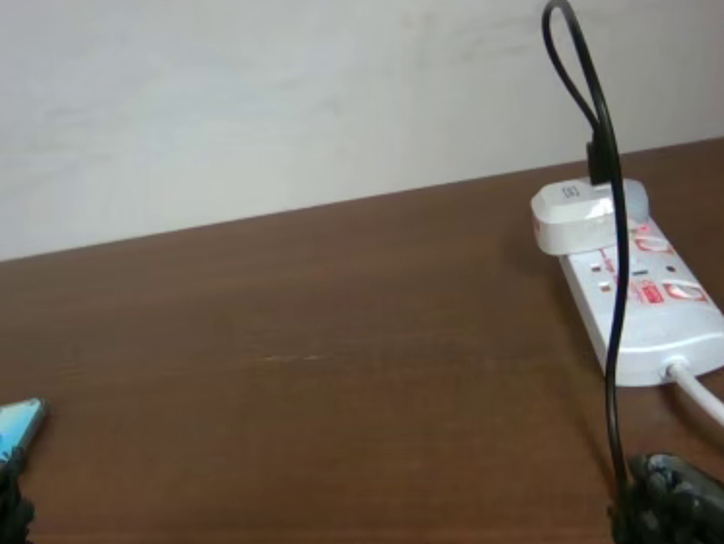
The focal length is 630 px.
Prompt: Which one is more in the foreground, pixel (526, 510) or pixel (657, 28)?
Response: Pixel (526, 510).

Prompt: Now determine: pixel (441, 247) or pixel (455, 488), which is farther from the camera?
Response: Pixel (441, 247).

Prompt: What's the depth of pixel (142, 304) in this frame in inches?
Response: 21.1 inches.

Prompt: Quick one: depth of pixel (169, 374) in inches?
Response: 17.2 inches.

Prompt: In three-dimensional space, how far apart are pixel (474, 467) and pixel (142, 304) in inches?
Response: 13.3 inches.

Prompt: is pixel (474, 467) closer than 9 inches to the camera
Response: No.

